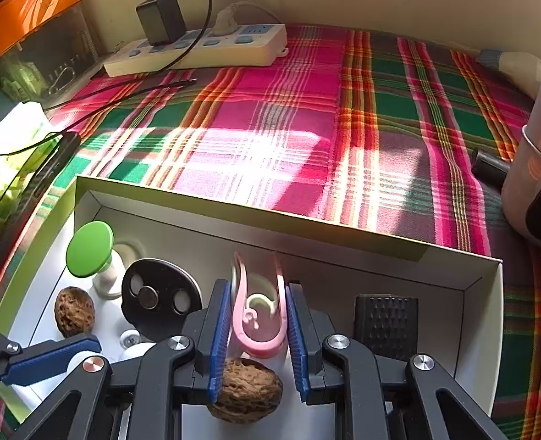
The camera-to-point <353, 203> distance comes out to 6.2 in.
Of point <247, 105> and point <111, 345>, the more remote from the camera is point <247, 105>.
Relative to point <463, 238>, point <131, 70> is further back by 6.8 in.
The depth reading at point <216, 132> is 8.1 in.
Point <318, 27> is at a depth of 12.3 in.
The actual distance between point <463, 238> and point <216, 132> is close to 7.3 in.
